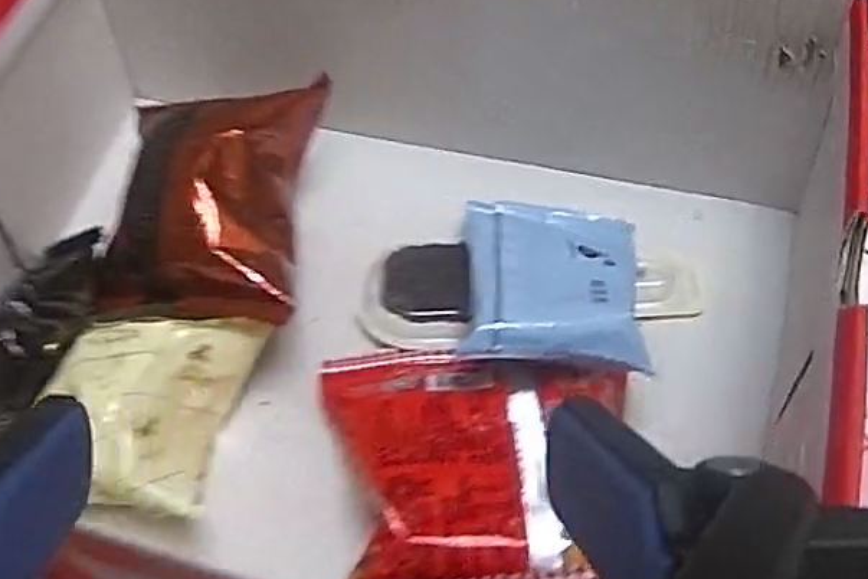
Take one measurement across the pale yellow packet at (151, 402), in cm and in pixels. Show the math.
True span ≈ 5.6 cm
Edges: (59, 365), (221, 430)
Apparent span = sqrt((221 - 59)^2 + (430 - 365)^2) = 175 px
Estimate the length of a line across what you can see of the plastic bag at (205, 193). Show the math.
True span ≈ 5.5 cm
Edges: (130, 181), (292, 207)
Apparent span = sqrt((292 - 130)^2 + (207 - 181)^2) = 164 px
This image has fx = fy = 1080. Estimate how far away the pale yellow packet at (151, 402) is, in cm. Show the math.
Depth = focal length * true span / apparent span = 1080 * 5.6 / 175 = 34.6 cm
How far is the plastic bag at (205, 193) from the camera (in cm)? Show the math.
Depth = focal length * true span / apparent span = 1080 * 5.5 / 164 = 36.2 cm
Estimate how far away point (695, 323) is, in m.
0.352
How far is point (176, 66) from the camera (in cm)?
43.1
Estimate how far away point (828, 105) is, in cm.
32.6
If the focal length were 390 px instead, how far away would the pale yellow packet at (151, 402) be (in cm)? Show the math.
Depth = focal length * true span / apparent span = 390 * 5.6 / 175 = 12.5 cm
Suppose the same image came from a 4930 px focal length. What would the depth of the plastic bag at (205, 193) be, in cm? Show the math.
Depth = focal length * true span / apparent span = 4930 * 5.5 / 164 = 165.3 cm
